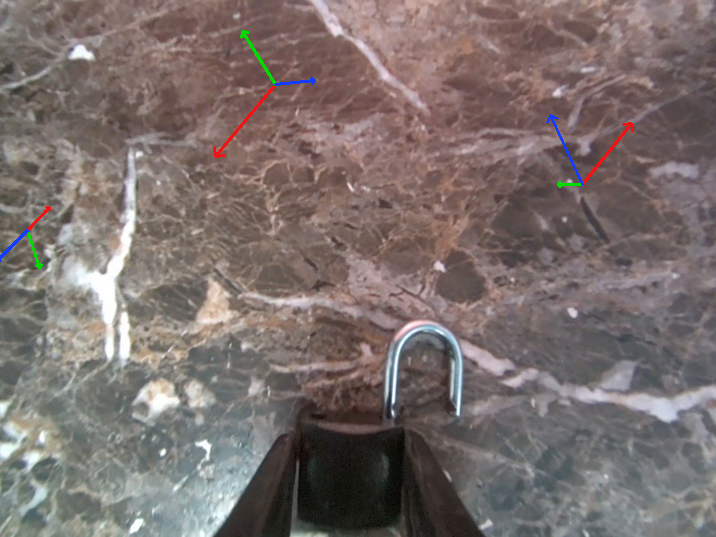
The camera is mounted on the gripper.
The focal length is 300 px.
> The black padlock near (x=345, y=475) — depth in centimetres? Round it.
8 cm
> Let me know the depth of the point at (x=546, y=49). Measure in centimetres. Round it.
11 cm
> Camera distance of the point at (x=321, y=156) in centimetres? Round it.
11 cm
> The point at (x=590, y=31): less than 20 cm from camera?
yes
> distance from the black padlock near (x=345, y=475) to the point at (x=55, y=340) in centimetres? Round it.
11 cm
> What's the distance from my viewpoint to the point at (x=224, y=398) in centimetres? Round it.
10 cm
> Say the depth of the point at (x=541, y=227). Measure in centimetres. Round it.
11 cm
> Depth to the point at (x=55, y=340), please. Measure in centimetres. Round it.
10 cm
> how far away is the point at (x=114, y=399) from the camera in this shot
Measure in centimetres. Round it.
10 cm
